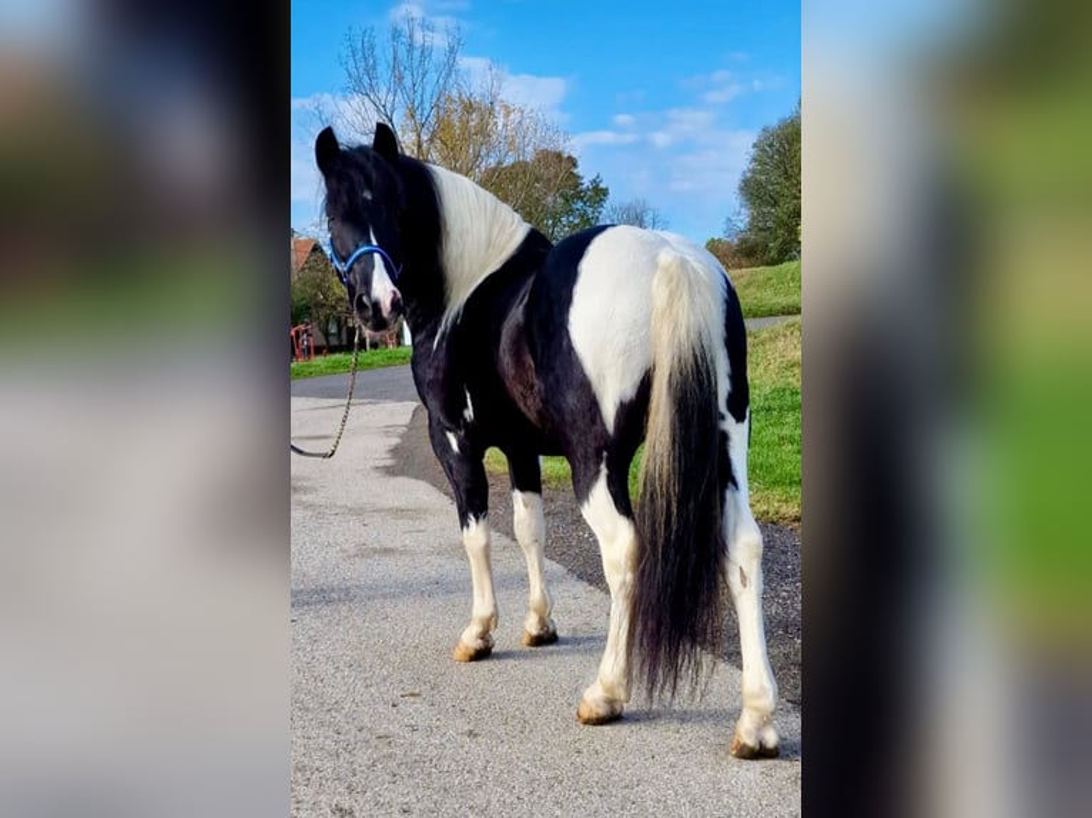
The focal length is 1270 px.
Query: Work out how long the black and white pinto horse near column 576, row 402 is.
a. 2.05 m b. 9.53 m c. 4.42 m
Result: a
